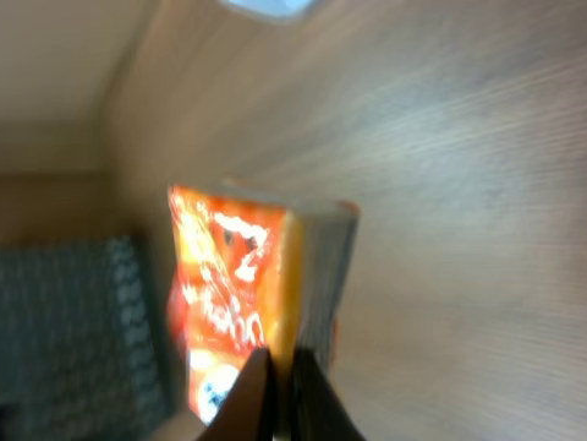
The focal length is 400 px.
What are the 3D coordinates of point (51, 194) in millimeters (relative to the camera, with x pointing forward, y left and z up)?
(838, 523, 57)

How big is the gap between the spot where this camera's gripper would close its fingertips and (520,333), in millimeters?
128

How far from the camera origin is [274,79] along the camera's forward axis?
299mm

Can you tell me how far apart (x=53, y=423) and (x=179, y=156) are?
42.6 cm

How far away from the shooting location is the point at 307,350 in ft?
0.29

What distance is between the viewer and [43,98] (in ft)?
2.29

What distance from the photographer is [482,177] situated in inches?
6.95

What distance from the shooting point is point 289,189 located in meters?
0.31

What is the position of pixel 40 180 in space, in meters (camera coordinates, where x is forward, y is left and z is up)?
(0.831, 0.542, 0.085)

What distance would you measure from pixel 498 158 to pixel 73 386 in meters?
0.64

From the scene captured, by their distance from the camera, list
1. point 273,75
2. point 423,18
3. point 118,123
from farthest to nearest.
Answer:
point 118,123 > point 273,75 > point 423,18

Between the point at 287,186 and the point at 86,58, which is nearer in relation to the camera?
the point at 287,186

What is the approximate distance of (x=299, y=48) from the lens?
10.60 inches

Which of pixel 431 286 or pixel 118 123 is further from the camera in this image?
pixel 118 123

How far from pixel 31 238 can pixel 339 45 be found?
2.706 feet

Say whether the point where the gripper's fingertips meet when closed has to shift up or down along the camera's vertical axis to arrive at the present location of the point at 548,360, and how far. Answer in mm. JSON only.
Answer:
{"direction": "down", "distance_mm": 23}

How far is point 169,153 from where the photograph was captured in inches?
21.20

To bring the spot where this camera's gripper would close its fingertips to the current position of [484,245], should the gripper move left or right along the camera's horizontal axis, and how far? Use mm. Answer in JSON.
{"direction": "right", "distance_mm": 89}

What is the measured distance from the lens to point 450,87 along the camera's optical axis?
0.18 metres

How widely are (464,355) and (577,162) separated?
0.344ft

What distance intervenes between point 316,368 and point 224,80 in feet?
1.10

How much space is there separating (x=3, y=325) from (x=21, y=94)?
1.302 feet

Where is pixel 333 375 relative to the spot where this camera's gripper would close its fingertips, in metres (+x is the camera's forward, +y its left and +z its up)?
(0.200, -0.032, -0.080)

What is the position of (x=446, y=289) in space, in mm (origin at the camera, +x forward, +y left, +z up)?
(201, -77, -35)

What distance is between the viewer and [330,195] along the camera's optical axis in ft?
0.87

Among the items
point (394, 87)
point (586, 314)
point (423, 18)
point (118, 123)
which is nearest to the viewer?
point (586, 314)

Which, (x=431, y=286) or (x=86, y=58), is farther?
(x=86, y=58)
